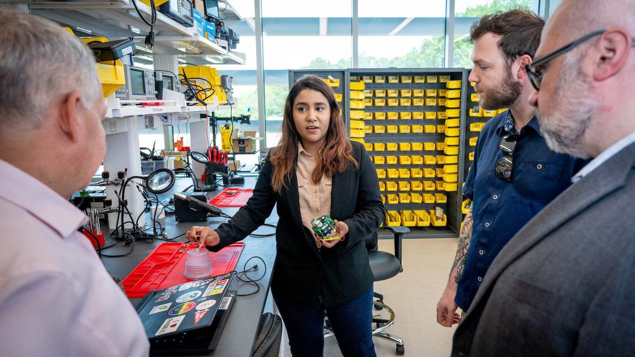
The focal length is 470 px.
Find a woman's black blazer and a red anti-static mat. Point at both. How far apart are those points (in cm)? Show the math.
Woman's black blazer: at (300, 243), depth ≈ 144.3 cm
Red anti-static mat: at (175, 267), depth ≈ 150.5 cm
Difference in the image plane ≈ 41.8 cm
Depth difference = 150.5 − 144.3 = 6.2 cm
Distance = √(difference in the image plane² + depth difference²) = √(41.8² + 6.2²) = 42.3 cm
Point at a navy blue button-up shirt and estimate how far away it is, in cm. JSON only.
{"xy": [508, 196], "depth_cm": 123.8}
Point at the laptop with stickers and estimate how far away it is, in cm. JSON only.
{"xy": [187, 314], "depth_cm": 112.2}
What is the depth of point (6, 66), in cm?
67.2
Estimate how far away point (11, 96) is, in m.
0.675
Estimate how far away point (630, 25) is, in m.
0.734
